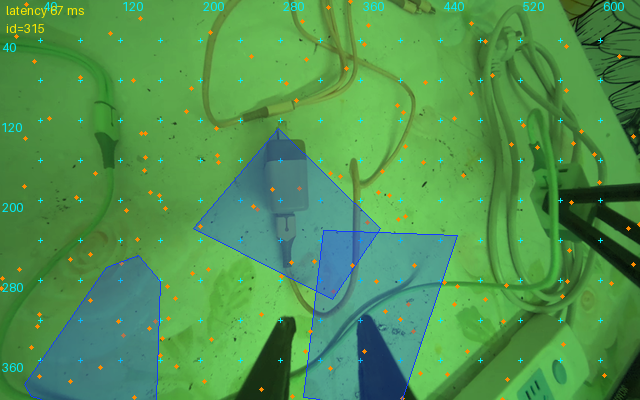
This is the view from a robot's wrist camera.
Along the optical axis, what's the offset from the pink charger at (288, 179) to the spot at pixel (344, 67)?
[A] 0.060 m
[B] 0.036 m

A

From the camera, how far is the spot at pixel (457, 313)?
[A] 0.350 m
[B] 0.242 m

B

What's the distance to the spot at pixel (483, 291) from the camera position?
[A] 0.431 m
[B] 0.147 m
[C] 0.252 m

C

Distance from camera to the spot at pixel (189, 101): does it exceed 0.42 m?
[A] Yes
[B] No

B

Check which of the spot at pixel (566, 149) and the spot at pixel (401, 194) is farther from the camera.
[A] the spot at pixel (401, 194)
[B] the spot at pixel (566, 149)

B

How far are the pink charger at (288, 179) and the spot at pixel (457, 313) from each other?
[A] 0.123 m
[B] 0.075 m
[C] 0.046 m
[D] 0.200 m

D

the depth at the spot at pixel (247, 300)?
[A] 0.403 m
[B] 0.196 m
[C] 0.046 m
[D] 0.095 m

B

